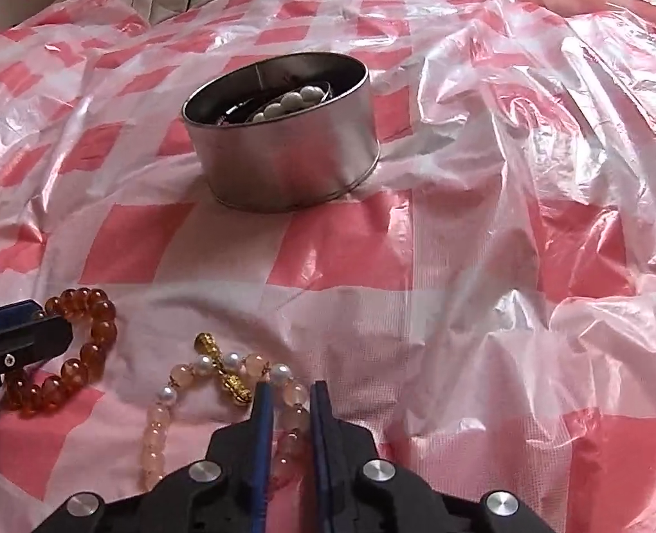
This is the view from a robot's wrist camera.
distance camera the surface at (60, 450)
4.2 in
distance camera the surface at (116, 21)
21.4 in
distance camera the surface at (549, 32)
11.8 in
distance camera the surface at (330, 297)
5.5 in
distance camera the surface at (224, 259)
6.5 in
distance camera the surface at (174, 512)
2.2 in
